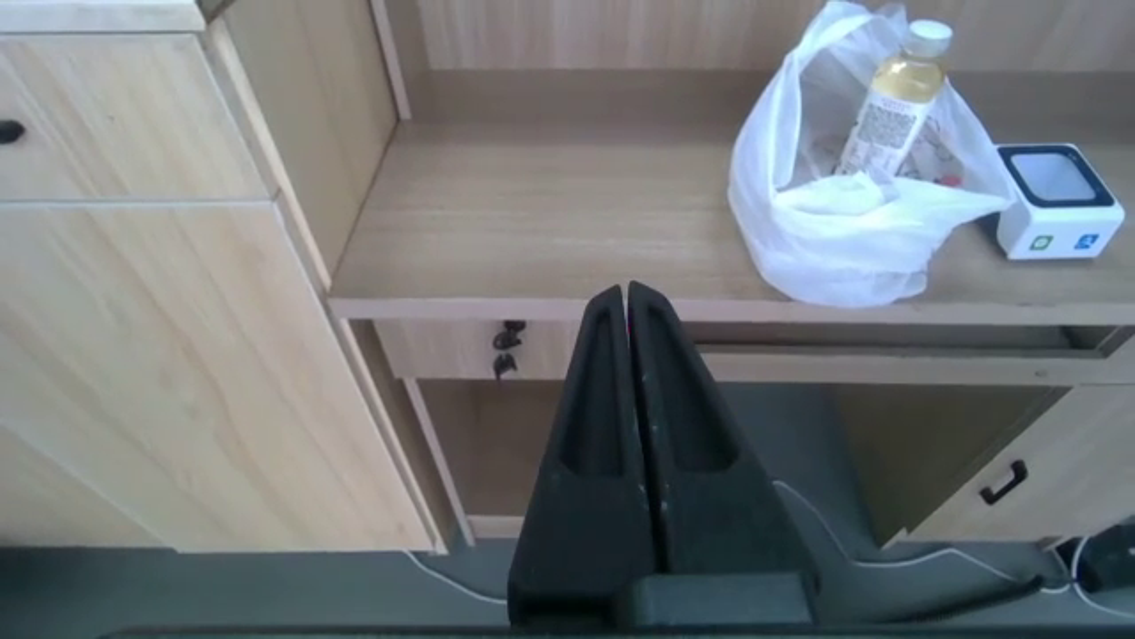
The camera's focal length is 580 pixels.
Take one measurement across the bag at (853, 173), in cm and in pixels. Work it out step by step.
Physical size ≈ 23.1 cm
Edges: (780, 65), (927, 281)
Size in pixels = √((927 - 780)² + (281 - 65)²) = 261 px
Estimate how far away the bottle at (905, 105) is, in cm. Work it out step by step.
Physical size ≈ 5.2 cm
Edges: (872, 89), (926, 116)
Size in pixels = √((926 - 872)² + (116 - 89)²) = 60 px
Distance = focal length · physical size / size in pixels = 580 · 5.2 / 60 = 50.3 cm
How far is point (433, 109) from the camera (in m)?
0.684
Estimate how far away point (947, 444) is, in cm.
78.7
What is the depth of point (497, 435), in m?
0.981
